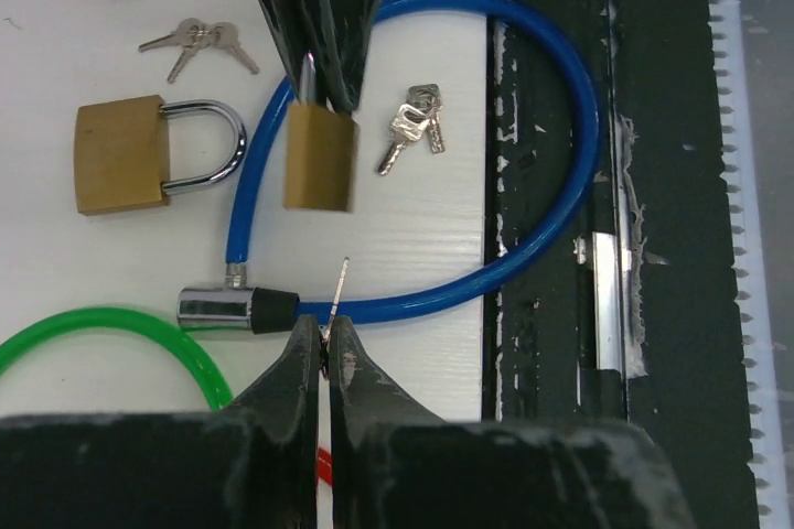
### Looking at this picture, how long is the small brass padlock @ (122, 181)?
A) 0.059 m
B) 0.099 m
B

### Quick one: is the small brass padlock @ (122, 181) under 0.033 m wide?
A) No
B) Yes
A

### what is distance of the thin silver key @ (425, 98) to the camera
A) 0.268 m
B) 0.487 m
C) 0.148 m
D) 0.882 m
A

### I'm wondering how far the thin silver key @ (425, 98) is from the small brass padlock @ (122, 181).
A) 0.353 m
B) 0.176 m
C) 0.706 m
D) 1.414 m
B

